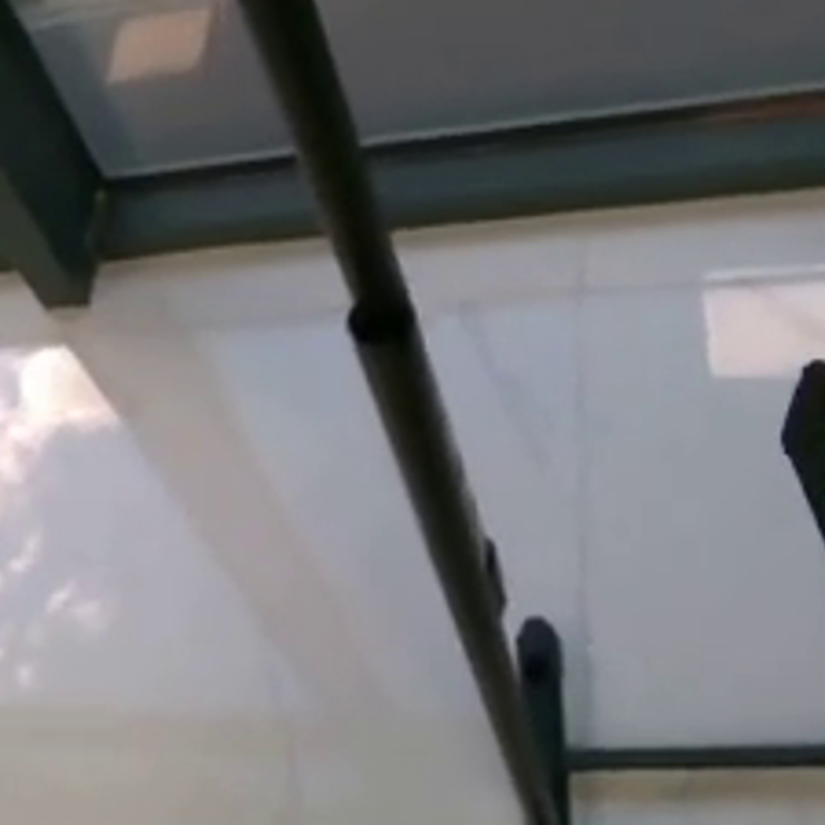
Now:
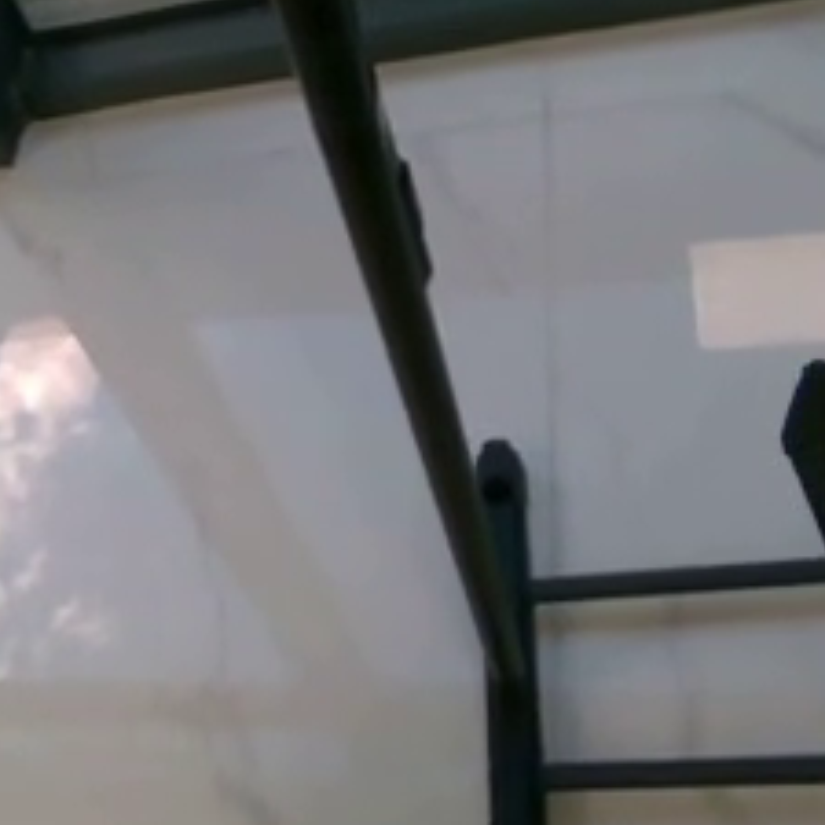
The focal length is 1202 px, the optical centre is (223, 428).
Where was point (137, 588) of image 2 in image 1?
[219, 732]
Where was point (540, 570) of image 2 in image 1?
[575, 741]
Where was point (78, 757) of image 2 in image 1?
out of view
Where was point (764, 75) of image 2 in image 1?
[776, 262]
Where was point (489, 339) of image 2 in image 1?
[528, 511]
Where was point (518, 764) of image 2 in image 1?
out of view
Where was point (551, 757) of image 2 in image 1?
out of view
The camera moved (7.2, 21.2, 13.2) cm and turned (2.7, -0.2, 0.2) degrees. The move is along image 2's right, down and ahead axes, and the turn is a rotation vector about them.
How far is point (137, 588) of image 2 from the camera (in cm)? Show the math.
Match in image 1: (219, 732)
Lens distortion: small
With the camera's turn undone = (219, 732) rotated by (-2.7, 0.2, -0.2) degrees = (224, 793)
Disparity in y = 793 − 588 = 205 px
Pixels from centre = 793 − 428 = 365 px
Depth = (focal length × move down − pixels from centre × move ahead) / disparity = (1202 × 21.2 − 365 × 13.2) / 205 = (25482.4 − 4818) / 205 = 20664.4 / 205 = 100.8 cm
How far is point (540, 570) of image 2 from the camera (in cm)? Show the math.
Match in image 1: (575, 741)
Lens distortion: small
With the camera's turn undone = (575, 741) rotated by (-2.7, 0.2, -0.2) degrees = (586, 801)
Disparity in y = 801 − 570 = 231 px
Pixels from centre = 801 − 428 = 373 px
Depth = (focal length × move down − pixels from centre × move ahead) / disparity = (1202 × 21.2 − 373 × 13.2) / 231 = (25482.4 − 4923.6) / 231 = 20558.8 / 231 = 89.0 cm
